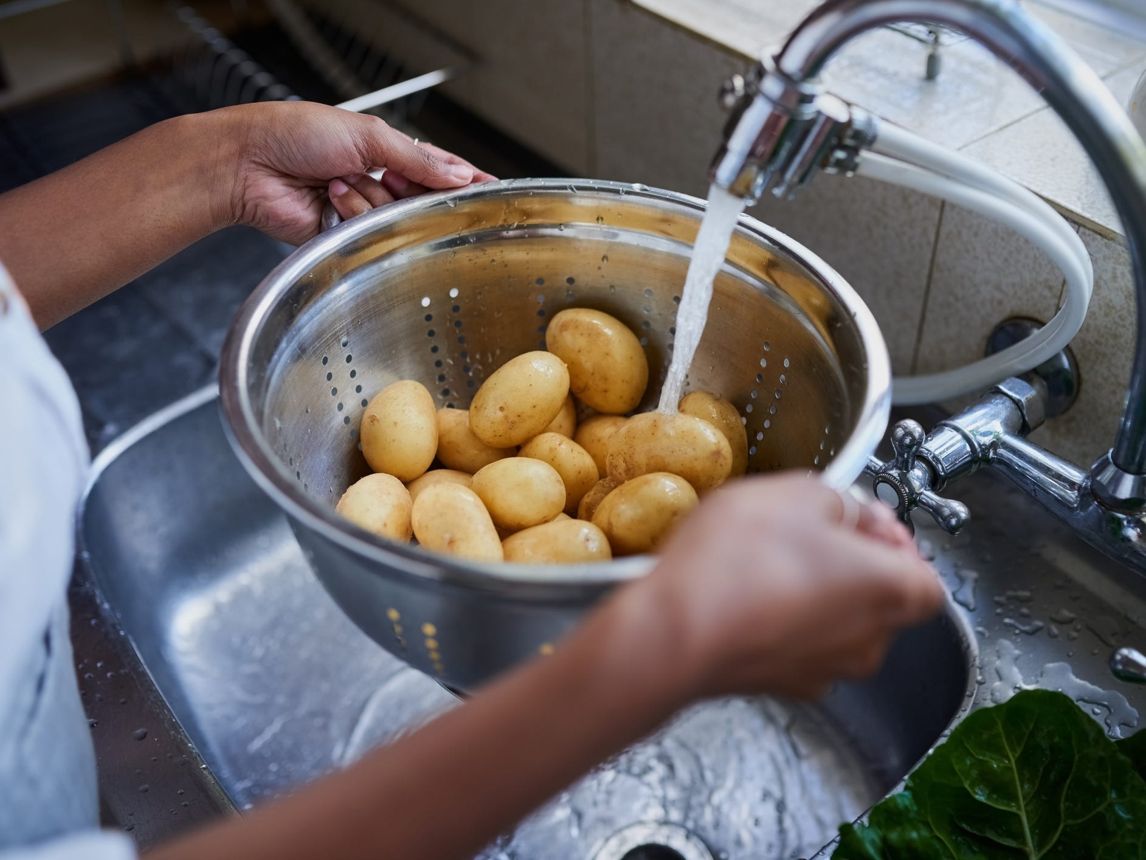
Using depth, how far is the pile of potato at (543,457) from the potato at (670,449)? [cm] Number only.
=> 7.5
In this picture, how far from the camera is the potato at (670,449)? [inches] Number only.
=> 27.5
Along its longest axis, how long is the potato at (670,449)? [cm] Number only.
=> 5.6
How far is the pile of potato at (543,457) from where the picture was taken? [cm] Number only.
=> 74.6
